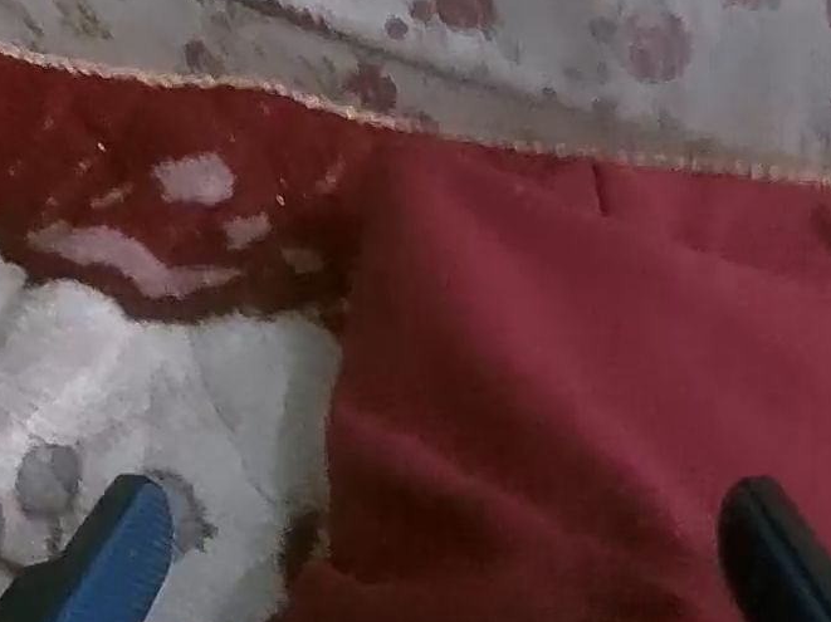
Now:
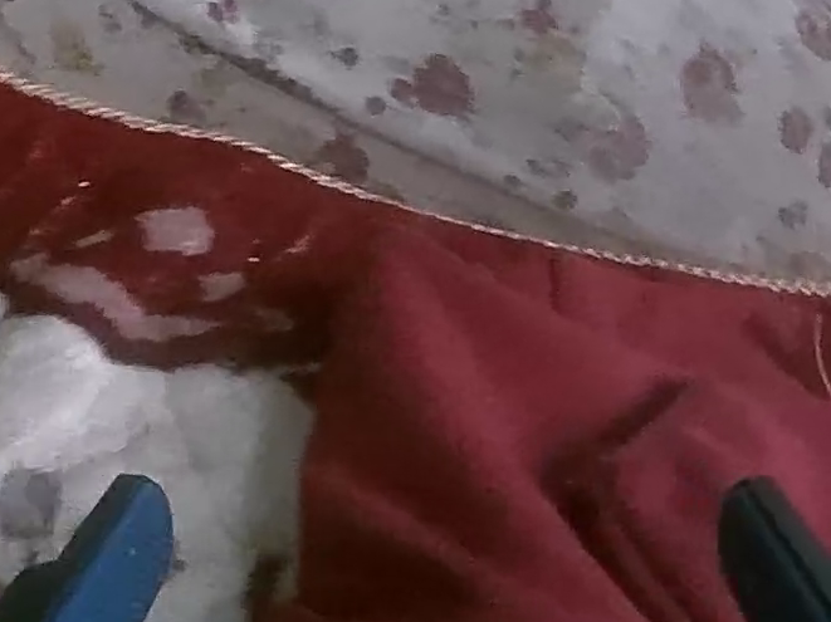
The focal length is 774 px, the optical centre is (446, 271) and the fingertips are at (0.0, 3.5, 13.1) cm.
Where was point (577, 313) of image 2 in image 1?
[628, 221]
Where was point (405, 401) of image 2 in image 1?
[440, 338]
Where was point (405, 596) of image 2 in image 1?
[442, 551]
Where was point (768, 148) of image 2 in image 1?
[816, 33]
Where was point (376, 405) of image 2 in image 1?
[409, 345]
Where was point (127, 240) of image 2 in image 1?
[144, 196]
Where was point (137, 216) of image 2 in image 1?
[154, 171]
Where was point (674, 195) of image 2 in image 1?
[722, 90]
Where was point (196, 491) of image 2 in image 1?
[225, 448]
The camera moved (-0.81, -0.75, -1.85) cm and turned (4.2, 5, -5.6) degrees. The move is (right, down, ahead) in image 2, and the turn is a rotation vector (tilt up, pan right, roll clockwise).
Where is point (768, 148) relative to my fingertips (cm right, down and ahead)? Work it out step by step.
In image 1: (816, 33)
Lens distortion: too large to triangulate
Depth by eye ≈ 30.4 cm
Right of the camera ≈ 13.6 cm
Down from the camera ≈ -5.2 cm
From the fingertips = (right, down, depth) - fingertips = (13.6, -5.2, 30.4) - (0.0, 3.5, 13.1) = (13.6, -8.7, 17.3) cm
Between the fingers? no
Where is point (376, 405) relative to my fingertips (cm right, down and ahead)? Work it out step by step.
In image 1: (409, 345)
Lens distortion: small
Without the rotation = (409, 345) rotated by (-4.2, -5, 5.6) degrees = (330, 396)
Disparity in x = 330 - 376 = -46 px
Pixels from centre = 330 - 446 = -116 px
Depth = (focal length × move right - pixels from centre × move ahead) / disparity = (774 × (-0.81) - (-116) × (-1.85)) / (-46) = (-626.94 - 214.6) / (-46) = -841.54 / (-46) = 18.3 cm
Right of the camera = (x - centre x) × depth / focal length = (376 - 446) × 18.3 / 774 = -1.7 cm
Down from the camera = (y - centre y) × depth / focal length = (405 - 271) × 18.3 / 774 = 3.2 cm
From the fingertips = (right, down, depth) - fingertips = (-1.7, 3.2, 18.3) - (0.0, 3.5, 13.1) = (-1.7, -0.3, 5.2) cm
Between the fingers? no
